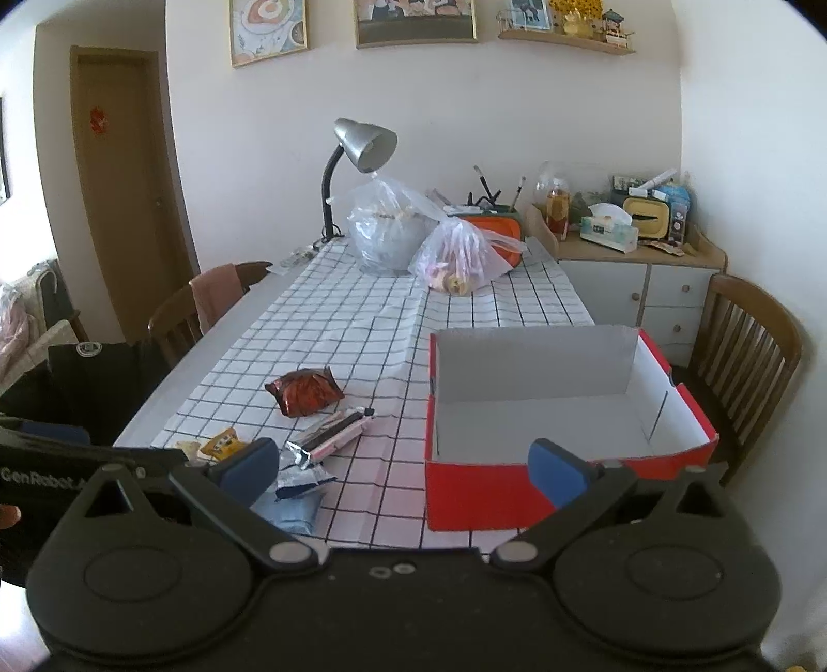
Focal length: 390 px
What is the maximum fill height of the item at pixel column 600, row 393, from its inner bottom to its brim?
10.4 cm
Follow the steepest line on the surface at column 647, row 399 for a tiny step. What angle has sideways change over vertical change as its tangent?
2°
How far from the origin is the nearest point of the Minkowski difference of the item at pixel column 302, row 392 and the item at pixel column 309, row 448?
2.6 cm
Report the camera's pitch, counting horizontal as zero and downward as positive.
30°
